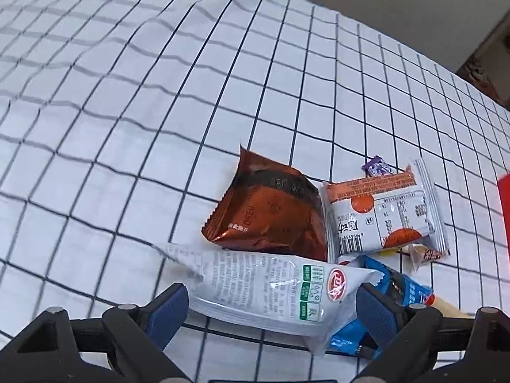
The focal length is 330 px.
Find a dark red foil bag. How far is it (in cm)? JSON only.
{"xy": [270, 208], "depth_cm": 18.3}
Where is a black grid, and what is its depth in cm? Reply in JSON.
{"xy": [125, 80], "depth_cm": 25.9}
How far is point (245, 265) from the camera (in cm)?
16.9
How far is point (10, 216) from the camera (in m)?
0.179
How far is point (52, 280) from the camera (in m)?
0.174
